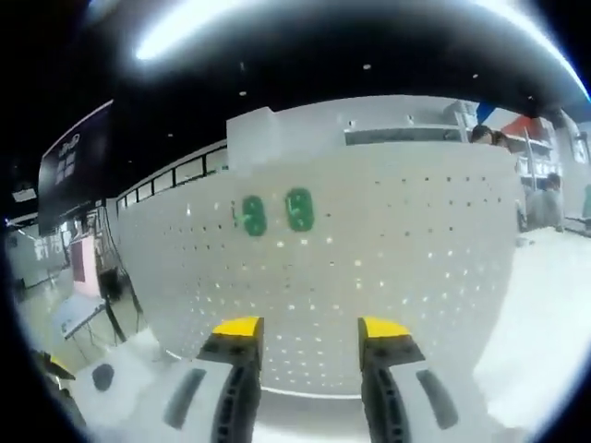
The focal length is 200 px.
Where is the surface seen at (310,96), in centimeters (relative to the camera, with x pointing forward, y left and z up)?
(237.4, -4.5, 188.2)

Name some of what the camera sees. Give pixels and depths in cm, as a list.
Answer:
- mounted hooks [300,210]: 19.2 cm

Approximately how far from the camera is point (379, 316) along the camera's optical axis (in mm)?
193

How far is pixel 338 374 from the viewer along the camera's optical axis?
8.63 inches

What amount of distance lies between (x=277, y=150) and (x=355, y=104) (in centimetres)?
134.0

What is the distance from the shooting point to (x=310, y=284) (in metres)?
0.203

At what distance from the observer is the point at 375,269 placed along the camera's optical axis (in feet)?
0.609

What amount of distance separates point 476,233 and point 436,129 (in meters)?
2.387

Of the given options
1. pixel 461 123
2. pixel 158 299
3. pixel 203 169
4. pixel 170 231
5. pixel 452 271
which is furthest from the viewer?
pixel 203 169

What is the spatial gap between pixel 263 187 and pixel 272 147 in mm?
2679

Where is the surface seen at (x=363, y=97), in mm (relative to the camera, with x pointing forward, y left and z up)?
(2337, -819, 1904)

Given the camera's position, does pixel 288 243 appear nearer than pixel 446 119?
Yes

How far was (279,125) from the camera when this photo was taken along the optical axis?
2.672 meters

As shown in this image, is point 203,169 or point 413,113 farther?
point 203,169

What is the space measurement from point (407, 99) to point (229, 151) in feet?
9.382

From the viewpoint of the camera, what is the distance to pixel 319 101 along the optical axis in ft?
8.236

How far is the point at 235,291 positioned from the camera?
227mm

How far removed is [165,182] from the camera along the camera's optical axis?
13.328 ft
